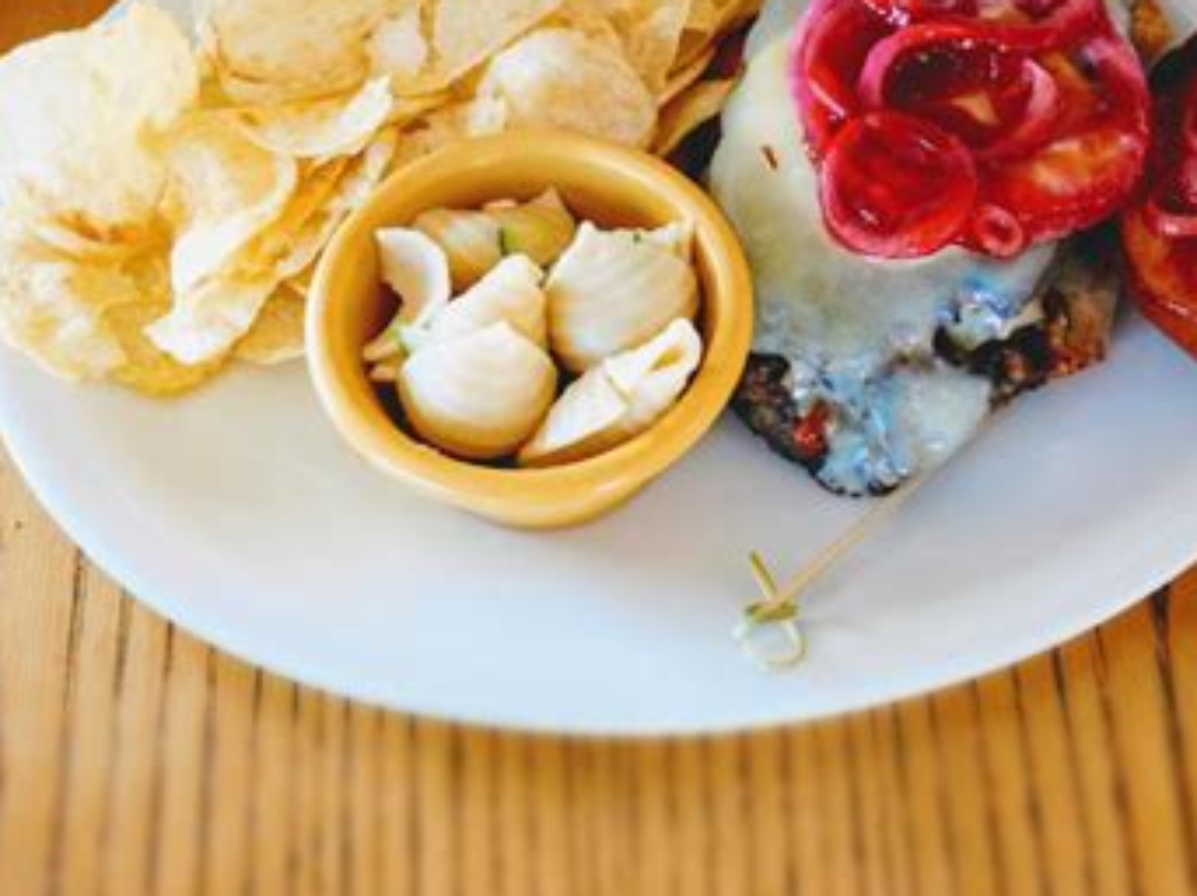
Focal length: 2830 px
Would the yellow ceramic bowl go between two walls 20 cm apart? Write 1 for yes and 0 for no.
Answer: 1
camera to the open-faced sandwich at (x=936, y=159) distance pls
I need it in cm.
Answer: Approx. 60.8 cm.
